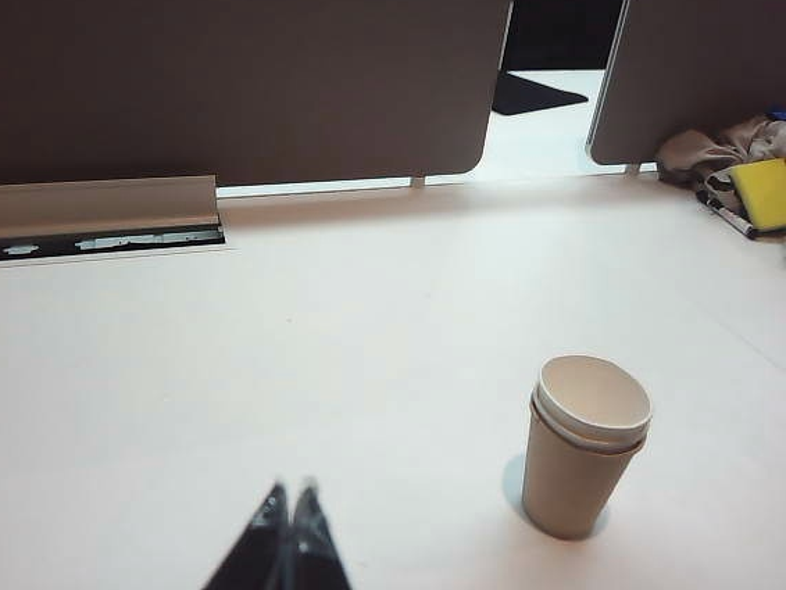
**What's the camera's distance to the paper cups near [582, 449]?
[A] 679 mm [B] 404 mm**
[B] 404 mm

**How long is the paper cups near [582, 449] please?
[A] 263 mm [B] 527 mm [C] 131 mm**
[C] 131 mm

